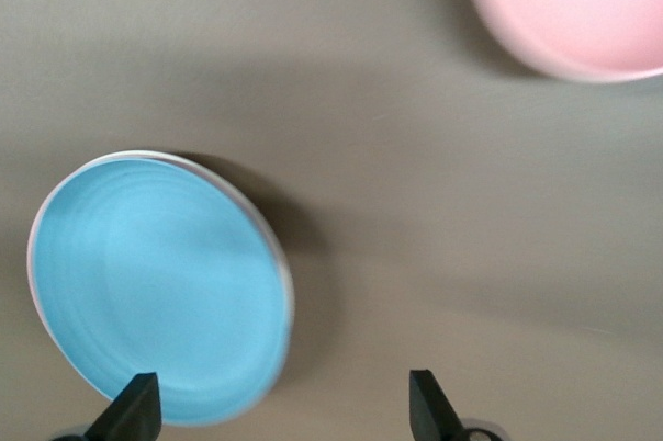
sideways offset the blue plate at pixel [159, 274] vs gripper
Left by 105 millimeters
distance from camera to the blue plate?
322 millimeters
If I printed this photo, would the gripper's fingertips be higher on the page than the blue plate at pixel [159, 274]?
No
